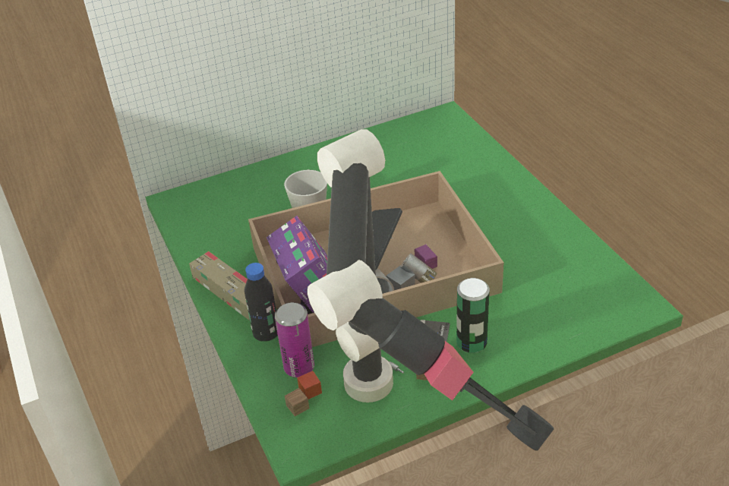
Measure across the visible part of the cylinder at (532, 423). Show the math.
Real span ≈ 3.8 cm
Edges: (521, 440), (539, 415)
Span in the image = √((539 − 521)² + (440 − 415)²) = 31 px
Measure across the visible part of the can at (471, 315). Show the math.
Real span ≈ 5.0 cm
Edges: (457, 315), (487, 315)
Span in the image = 487 − 457 = 30 px
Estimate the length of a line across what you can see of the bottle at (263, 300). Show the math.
Real span ≈ 4.8 cm
Edges: (246, 304), (274, 299)
Span in the image = √((274 − 246)² + (304 − 299)²) = 28 px
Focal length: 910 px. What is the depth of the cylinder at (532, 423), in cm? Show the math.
Depth = focal length × real span ÷ span in the image = 910 × 3.8 ÷ 31 = 111.5 cm
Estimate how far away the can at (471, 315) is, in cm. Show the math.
Depth = focal length × real span ÷ span in the image = 910 × 5.0 ÷ 30 = 151.7 cm
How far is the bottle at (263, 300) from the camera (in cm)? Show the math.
Depth = focal length × real span ÷ span in the image = 910 × 4.8 ÷ 28 = 156.0 cm
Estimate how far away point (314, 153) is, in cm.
205.1
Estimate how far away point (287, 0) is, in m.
1.858
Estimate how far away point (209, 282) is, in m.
1.704
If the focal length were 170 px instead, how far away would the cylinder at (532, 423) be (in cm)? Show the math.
Depth = focal length × real span ÷ span in the image = 170 × 3.8 ÷ 31 = 20.8 cm
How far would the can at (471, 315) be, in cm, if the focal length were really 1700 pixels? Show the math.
Depth = focal length × real span ÷ span in the image = 1700 × 5.0 ÷ 30 = 283.3 cm
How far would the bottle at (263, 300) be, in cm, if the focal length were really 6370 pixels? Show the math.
Depth = focal length × real span ÷ span in the image = 6370 × 4.8 ÷ 28 = 1092.0 cm
